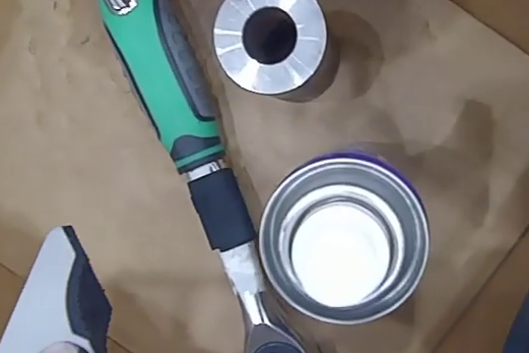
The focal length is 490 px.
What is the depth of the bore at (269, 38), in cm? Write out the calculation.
Physical span ≈ 2.0 cm
Edges: (269, 7), (269, 64)
Span in the image = 64 − 7 = 57 px
Distance = focal length × physical span / span in the image = 490 × 2.0 / 57 = 17.2 cm
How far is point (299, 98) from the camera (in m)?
0.195
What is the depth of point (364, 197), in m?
0.116
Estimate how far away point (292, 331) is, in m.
0.218
